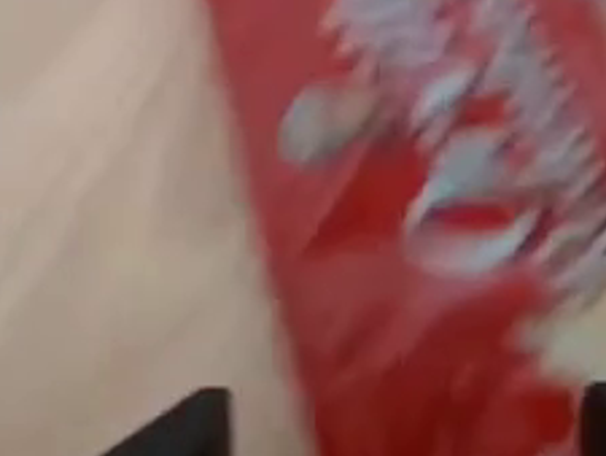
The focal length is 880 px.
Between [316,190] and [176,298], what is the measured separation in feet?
0.09

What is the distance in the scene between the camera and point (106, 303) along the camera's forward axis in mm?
140

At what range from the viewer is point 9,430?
13.8 cm

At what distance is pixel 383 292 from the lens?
5.08 inches

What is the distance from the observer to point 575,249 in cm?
12.6

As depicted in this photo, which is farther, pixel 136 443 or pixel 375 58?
pixel 375 58

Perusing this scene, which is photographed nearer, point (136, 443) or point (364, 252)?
point (136, 443)

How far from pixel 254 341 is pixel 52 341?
3.3cm

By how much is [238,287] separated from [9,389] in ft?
0.13

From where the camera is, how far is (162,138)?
5.65 inches

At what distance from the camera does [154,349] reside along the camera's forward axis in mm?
138

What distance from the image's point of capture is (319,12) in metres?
0.14

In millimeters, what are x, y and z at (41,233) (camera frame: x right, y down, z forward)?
(-42, 1, 143)

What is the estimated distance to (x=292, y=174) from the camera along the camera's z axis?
0.436ft

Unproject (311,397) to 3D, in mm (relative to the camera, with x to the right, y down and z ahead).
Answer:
(1, 25, 130)

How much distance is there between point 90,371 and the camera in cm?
13.8

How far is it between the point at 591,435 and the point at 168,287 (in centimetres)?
7.0

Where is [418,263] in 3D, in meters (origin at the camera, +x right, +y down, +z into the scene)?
(0.017, 0.005, 0.129)

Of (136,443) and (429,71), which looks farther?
(429,71)

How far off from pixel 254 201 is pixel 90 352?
0.04 m

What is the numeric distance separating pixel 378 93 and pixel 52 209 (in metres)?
0.06
